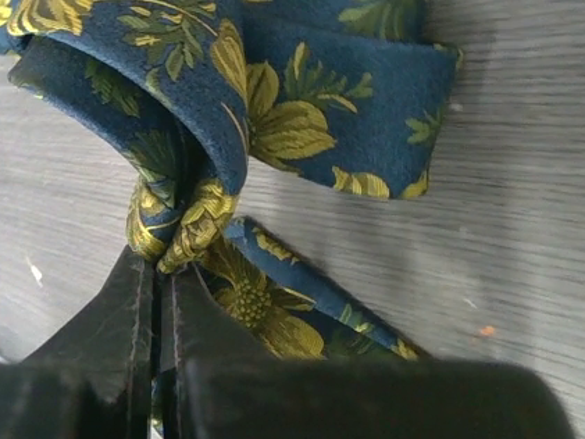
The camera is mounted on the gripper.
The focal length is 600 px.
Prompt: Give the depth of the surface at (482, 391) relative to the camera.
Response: 3.7 cm

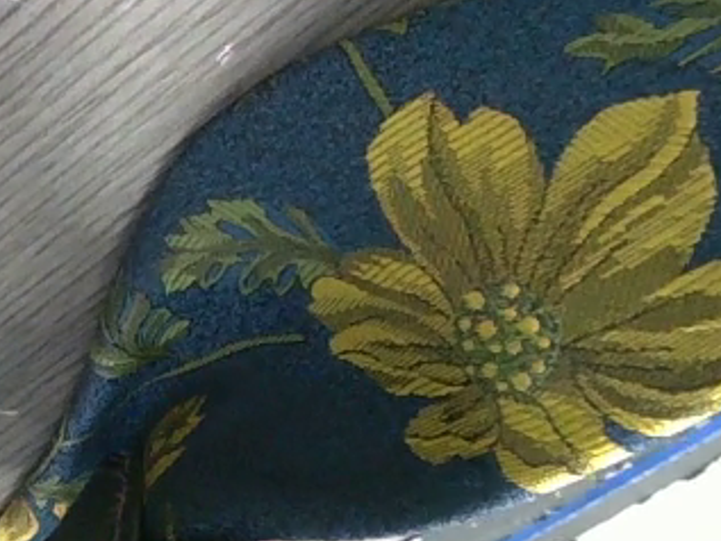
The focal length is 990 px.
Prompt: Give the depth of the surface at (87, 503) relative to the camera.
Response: 10.9 cm

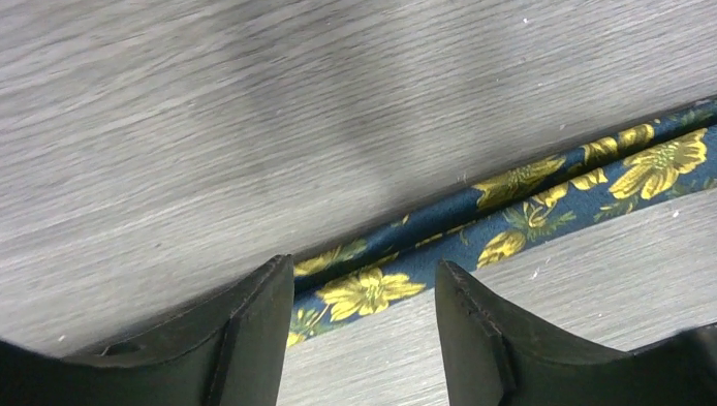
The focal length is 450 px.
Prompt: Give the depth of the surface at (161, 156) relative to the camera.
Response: 15.3 cm

